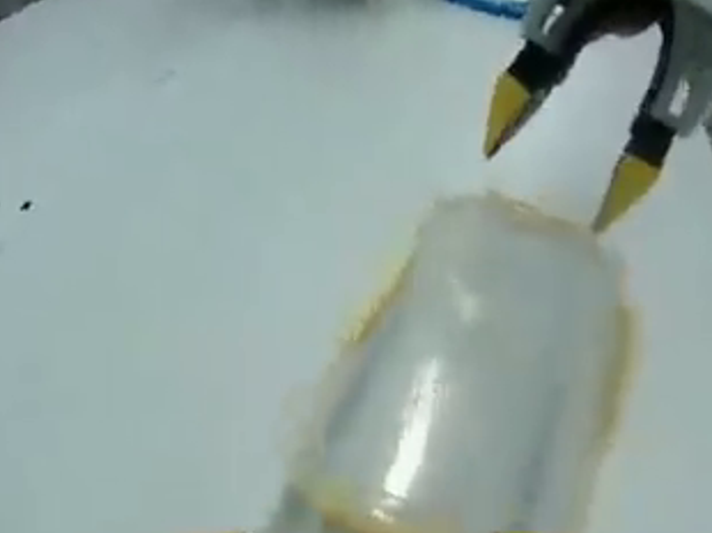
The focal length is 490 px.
**Question:** how much deeper in the frame is the surface at (442,161) than the surface at (589,504)
I need it in m. Just the number.
**Answer:** 0.178

**Question:** In the actual world, the surface at (690,442) is how far from the surface at (51,398)? I need it in m. Just the number.
**Answer:** 0.379

**Question:** What's the distance from my viewpoint to the surface at (115,302)? I need it in m. Just the number.
**Answer:** 0.270

**Question:** how far away is the surface at (240,240) from the camera in this shot
I need it in m. Just the number.
**Answer:** 0.311

**Question:** Seen from the camera, which is farther off, the surface at (51,398) or the surface at (21,508)?
**Answer:** surface at (51,398)

